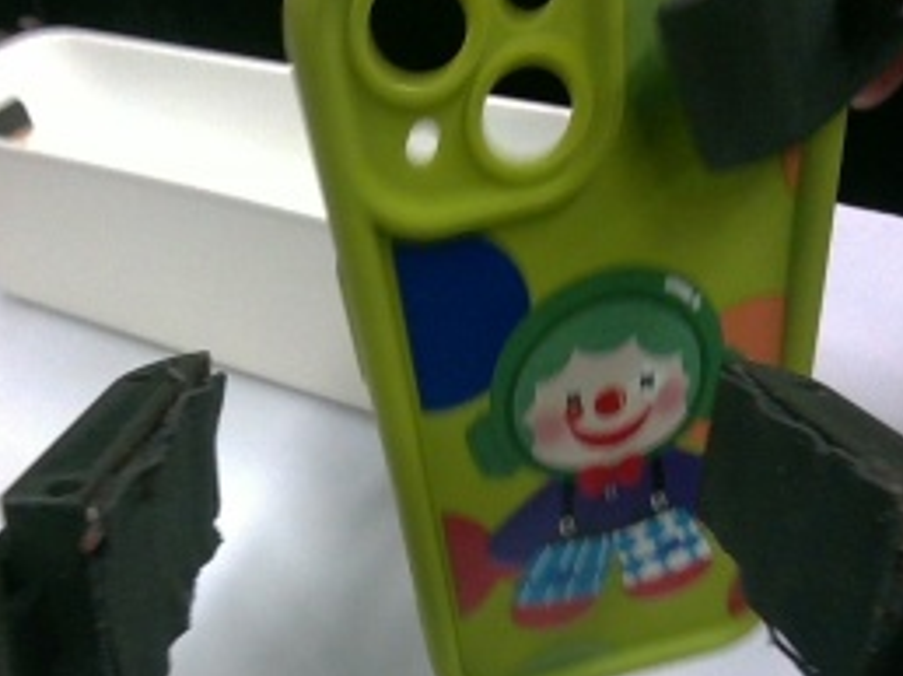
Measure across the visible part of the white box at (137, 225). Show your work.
True span ≈ 12.5 cm
Edge pixels: (107, 323), (193, 49)
Apparent span = sqrt((193 - 107)^2 + (323 - 49)^2) = 287 px
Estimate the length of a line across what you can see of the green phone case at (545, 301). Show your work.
True span ≈ 8.3 cm
Edge pixels: (358, 343), (827, 239)
Apparent span = sqrt((827 - 358)^2 + (343 - 239)^2) = 480 px
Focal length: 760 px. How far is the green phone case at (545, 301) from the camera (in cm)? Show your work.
Depth = focal length * true span / apparent span = 760 * 8.3 / 480 = 13.1 cm
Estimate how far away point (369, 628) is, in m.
0.240
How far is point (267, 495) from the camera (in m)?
0.278
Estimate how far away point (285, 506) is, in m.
0.274
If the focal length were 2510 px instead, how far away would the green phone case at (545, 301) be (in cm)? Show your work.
Depth = focal length * true span / apparent span = 2510 * 8.3 / 480 = 43.4 cm
